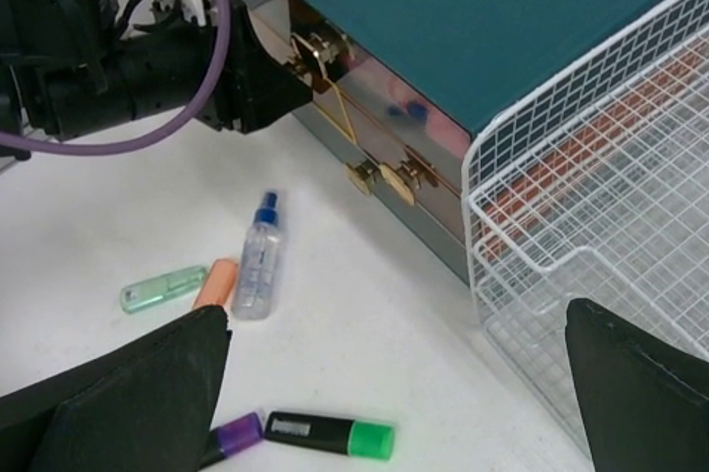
1. Is the gripper to the left or right of the purple marker located at [238, 435] in the image?
right
2. If the camera-carrying gripper advances 0.05 m, do the fingertips travel past the point even with the purple marker located at [238, 435]?
no
